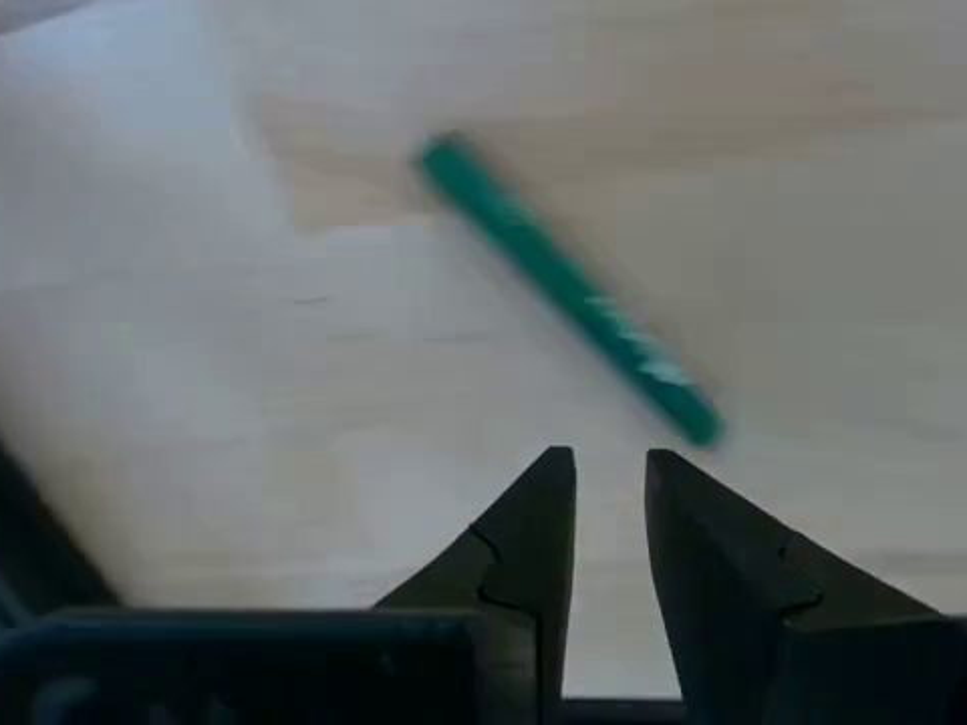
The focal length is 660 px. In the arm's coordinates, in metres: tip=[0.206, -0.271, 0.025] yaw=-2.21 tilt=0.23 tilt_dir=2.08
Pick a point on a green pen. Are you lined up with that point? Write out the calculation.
Green pen: pixel (569, 288)
Spot straight below the gripper: (620, 396)
Error right in the picture ≈ -0.011 m
Error up in the picture ≈ 0.024 m
Picture right, in the arm's axes = (cos(yaw), sin(yaw)) = (cos(-2.21), sin(-2.21)) = (-0.597, -0.803)
Picture up, in the arm's axes = (-sin(yaw), cos(yaw)) = (0.803, -0.597)
Move = error right × picture right + error up × picture up = -0.011 × (-0.597, -0.803) + 0.024 × (0.803, -0.597) = (0.026, -0.005) m
Goal = tip + move = (0.206, -0.271) + (0.026, -0.005) = (0.232, -0.276) m
Length of the move = √(0.026² + (-0.005)²) = 0.026 m
Lined up (within 0.02 m)? 0.026 ≥ 0.02, so no
